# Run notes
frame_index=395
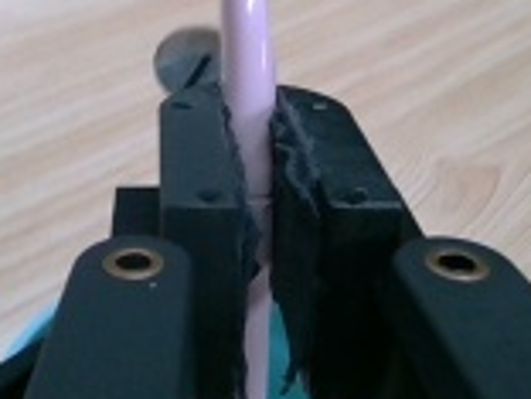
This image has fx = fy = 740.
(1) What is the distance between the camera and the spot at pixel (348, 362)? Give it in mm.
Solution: 86 millimeters
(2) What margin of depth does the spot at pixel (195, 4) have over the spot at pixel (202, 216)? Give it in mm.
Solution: 261 millimeters
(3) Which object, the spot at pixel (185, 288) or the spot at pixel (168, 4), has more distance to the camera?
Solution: the spot at pixel (168, 4)
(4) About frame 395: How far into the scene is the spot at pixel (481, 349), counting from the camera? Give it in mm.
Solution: 66 millimeters
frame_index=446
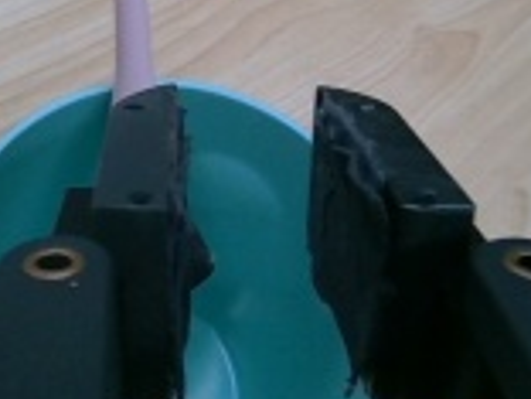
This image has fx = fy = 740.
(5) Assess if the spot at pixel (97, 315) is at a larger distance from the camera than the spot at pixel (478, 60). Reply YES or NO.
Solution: NO
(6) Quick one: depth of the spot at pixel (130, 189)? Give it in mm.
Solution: 78 millimeters
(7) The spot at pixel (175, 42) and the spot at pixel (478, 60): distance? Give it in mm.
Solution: 135 millimeters
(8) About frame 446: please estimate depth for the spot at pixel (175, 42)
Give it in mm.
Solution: 291 millimeters
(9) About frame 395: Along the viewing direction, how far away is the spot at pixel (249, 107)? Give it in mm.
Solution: 98 millimeters
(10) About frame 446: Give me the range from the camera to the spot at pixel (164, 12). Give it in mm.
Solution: 297 millimeters
